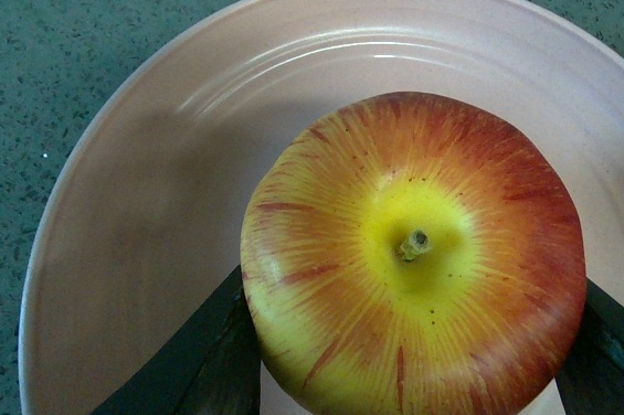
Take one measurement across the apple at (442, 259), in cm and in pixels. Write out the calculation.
Physical span ≈ 6.0 cm
Edges: (241, 259), (583, 259)
Span in pixels = 583 − 241 = 342 px
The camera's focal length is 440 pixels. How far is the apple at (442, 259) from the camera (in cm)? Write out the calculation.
Distance from the camera = focal length × physical span ÷ span in pixels = 440 × 6.0 ÷ 342 = 7.7 cm
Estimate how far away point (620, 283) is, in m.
0.136
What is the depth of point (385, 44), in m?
0.163
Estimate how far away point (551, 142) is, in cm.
15.2
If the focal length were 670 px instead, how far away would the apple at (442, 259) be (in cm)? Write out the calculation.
Distance from the camera = focal length × physical span ÷ span in pixels = 670 × 6.0 ÷ 342 = 11.8 cm
